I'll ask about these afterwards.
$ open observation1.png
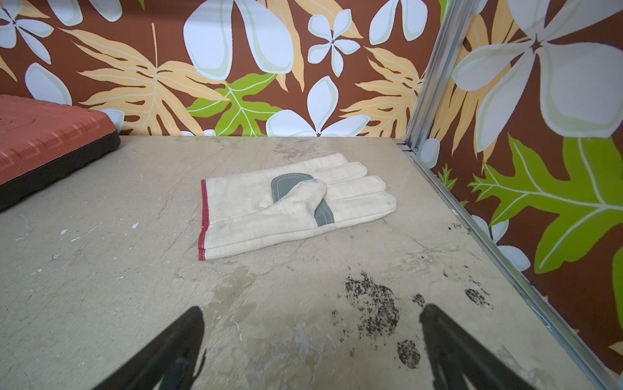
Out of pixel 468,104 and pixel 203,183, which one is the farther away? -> pixel 468,104
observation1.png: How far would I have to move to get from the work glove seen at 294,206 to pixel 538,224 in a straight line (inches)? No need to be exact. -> 12
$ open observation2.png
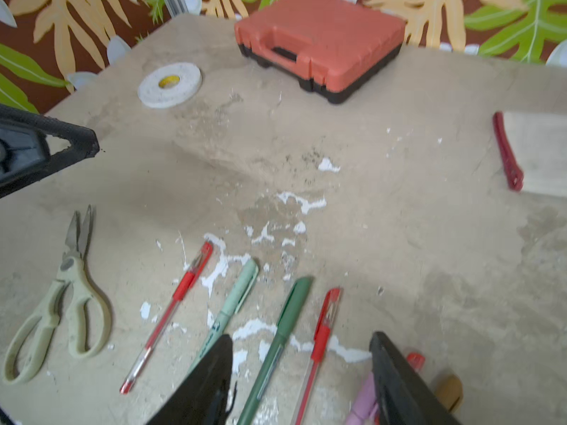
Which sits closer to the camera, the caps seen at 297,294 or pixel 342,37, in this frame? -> caps seen at 297,294
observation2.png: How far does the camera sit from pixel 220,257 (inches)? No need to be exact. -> 11
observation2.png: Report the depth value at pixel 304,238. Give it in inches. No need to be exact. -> 11
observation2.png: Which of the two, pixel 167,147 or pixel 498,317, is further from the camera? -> pixel 167,147
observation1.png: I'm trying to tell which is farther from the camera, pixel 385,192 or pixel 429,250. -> pixel 385,192
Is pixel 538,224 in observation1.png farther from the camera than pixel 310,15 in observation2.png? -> no
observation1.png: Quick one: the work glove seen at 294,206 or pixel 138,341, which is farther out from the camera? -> work glove seen at 294,206
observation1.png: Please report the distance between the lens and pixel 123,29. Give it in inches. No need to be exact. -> 14
